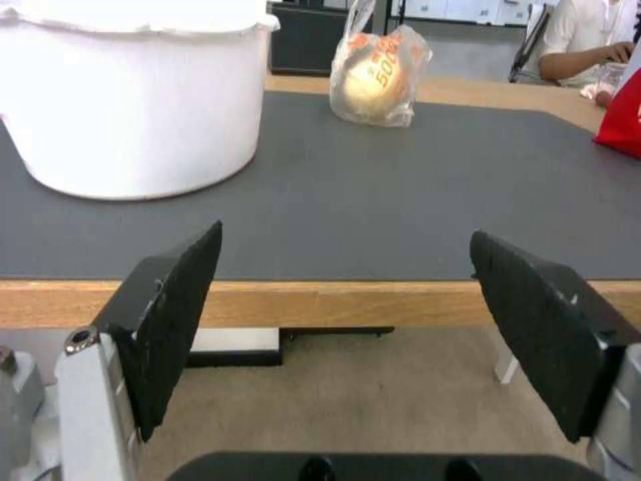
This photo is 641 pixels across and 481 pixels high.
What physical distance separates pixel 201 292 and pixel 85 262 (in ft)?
0.467

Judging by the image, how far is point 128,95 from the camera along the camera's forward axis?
0.212m

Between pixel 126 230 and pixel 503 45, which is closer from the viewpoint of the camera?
pixel 126 230

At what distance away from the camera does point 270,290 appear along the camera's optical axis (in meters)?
0.206

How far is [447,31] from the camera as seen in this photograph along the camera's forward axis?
9.228 ft

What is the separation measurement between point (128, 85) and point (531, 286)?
0.765 feet

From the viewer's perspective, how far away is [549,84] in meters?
1.725

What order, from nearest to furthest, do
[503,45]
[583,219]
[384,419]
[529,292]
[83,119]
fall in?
[529,292] → [83,119] → [583,219] → [384,419] → [503,45]

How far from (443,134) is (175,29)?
0.358m

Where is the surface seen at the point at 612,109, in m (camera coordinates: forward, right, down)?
(0.442, 0.402, -0.135)

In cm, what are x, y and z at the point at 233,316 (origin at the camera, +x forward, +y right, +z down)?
(21.1, -5.5, 3.6)

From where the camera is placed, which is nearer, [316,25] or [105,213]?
[105,213]

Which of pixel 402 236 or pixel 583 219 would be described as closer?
pixel 402 236

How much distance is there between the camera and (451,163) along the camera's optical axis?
37.1 cm

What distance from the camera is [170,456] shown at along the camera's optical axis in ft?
3.000

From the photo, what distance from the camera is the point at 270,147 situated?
35.7 cm

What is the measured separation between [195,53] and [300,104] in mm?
281

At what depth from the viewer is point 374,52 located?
39.9cm

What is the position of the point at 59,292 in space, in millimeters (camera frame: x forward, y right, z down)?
(194, -156, 23)

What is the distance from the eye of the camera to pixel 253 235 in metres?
0.240

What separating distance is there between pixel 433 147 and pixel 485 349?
1.124 m

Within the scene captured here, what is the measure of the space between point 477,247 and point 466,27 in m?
3.272

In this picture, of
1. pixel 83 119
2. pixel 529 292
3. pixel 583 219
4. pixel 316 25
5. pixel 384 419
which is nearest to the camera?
pixel 529 292
